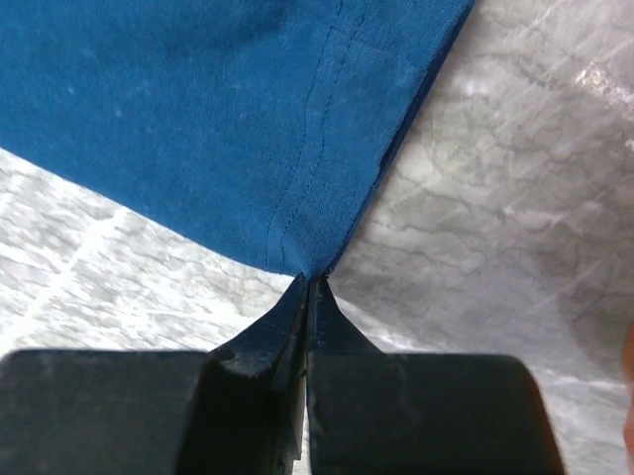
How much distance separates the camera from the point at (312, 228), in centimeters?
Around 14.0 cm.

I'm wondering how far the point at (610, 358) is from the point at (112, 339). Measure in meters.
0.231 m or so.

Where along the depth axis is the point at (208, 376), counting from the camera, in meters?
I'd estimate 0.034 m.

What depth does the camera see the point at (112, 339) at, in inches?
Close to 8.3 in.

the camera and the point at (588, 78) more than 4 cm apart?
yes

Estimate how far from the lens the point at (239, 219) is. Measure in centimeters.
Around 14.5 cm.

